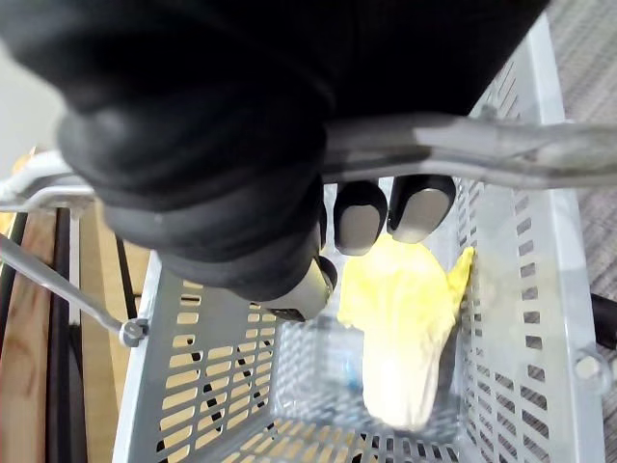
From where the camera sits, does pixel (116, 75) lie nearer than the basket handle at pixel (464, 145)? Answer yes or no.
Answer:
Yes.
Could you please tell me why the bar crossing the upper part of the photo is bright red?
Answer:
It's actually silvery grey, not red.
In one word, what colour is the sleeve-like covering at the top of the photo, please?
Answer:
Black
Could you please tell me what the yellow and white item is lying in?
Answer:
It is lying in a grey plastic basket with slotted sides.
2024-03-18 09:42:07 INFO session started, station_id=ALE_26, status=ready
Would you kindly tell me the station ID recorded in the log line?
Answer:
The station ID recorded is ALE_26.
